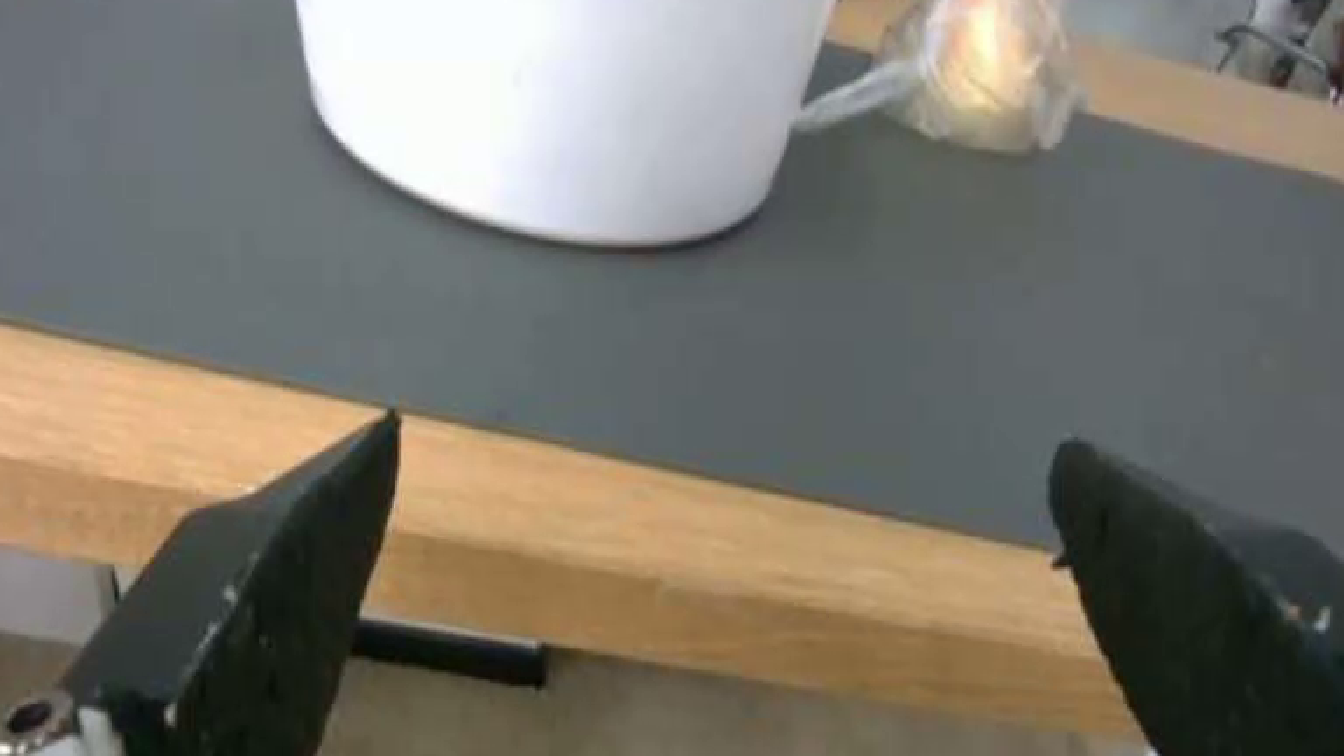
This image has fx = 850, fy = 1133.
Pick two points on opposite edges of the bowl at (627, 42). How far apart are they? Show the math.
True span ≈ 18.5 cm
Opposite edges: (301, 42), (821, 42)
Apparent span = 821 - 301 = 520 px
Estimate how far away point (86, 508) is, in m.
0.198
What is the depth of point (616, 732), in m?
1.142
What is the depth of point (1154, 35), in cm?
294.5
